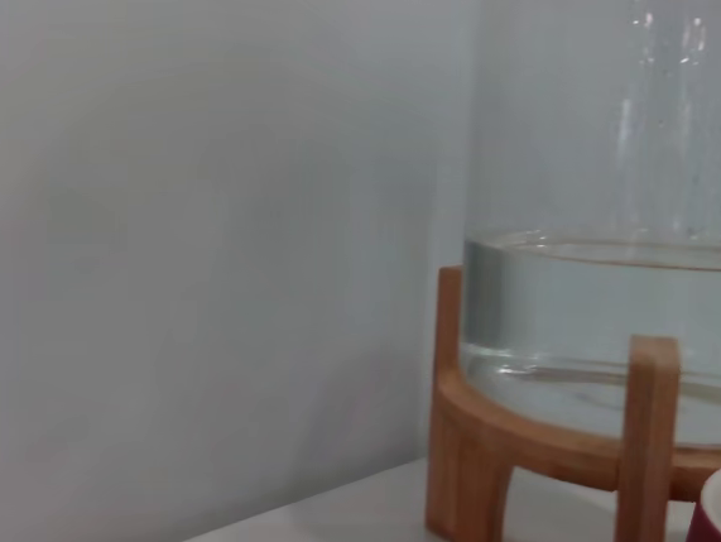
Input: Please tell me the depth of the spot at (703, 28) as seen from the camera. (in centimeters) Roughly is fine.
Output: I'd estimate 32cm.
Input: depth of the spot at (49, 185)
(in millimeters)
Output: Its depth is about 326mm.
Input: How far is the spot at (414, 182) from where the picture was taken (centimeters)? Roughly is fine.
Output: Roughly 48cm.
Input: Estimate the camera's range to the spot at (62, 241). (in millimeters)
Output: Roughly 335mm from the viewpoint.
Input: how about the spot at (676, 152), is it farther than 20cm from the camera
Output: Yes.
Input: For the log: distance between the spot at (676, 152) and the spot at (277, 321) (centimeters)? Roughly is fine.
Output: It comes to 22cm.
